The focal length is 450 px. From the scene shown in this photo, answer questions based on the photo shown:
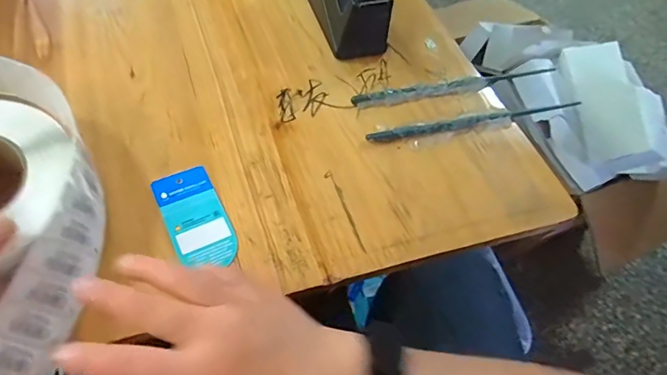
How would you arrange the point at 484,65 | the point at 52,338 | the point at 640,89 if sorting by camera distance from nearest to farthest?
the point at 52,338 → the point at 640,89 → the point at 484,65

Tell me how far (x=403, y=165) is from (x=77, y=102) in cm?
30.8

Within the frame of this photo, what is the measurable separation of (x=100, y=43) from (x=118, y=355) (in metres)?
0.335

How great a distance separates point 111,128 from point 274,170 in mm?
154

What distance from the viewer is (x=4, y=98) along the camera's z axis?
1.088 feet

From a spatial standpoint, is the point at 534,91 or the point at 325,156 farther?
the point at 534,91

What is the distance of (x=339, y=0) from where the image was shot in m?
0.453

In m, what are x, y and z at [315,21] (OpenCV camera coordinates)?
(-0.022, -0.188, 0.497)

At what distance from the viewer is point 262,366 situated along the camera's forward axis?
0.257m

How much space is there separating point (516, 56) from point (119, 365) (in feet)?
3.389

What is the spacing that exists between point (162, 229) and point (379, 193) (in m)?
0.182

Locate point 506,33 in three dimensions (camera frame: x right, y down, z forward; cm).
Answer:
(38.2, -34.8, 103.9)

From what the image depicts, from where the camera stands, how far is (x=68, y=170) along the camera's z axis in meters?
0.298

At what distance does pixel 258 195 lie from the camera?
373mm

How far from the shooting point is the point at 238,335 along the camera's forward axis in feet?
0.839

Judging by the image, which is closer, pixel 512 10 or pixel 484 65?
pixel 484 65

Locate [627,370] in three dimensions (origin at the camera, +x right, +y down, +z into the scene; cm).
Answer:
(66.3, 41.4, 115.4)

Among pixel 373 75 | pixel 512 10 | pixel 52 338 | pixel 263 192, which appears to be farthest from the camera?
pixel 512 10

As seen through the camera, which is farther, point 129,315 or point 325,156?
point 325,156

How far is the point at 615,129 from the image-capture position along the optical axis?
0.914 m

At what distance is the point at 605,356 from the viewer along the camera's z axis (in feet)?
3.825

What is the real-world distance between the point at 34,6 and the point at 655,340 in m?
1.442

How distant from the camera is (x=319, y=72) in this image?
1.506ft
